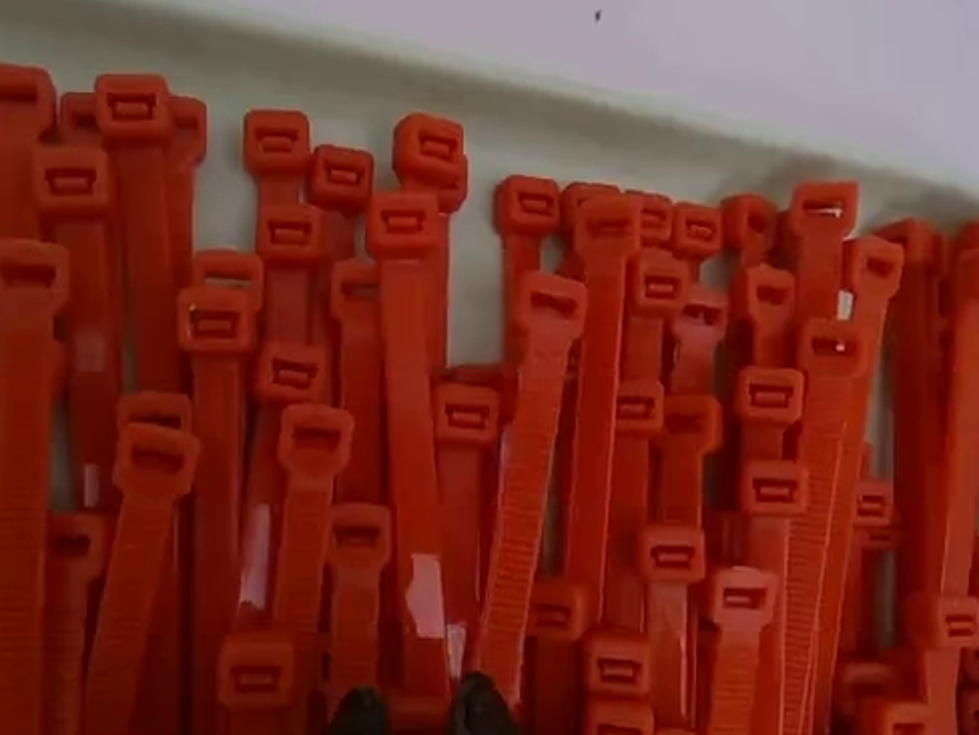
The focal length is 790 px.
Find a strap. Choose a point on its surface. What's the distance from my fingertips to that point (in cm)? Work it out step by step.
Where the fingertips would meet: at (420, 721), depth ≈ 9.5 cm
Strap: at (71, 173), depth ≈ 9.9 cm
Forward = object depth - fingertip depth = 9.9 - 9.5 = 0.4 cm
Right of the fingertips ≈ -4.4 cm
Down from the fingertips ≈ -6.8 cm
Straight-line distance = √(forward² + right² + down²) = √(0.4² + (-4.4)² + (-6.8)²) = 8.1 cm
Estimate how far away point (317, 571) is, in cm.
10.0
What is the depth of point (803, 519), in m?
0.11
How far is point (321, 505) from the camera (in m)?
0.10
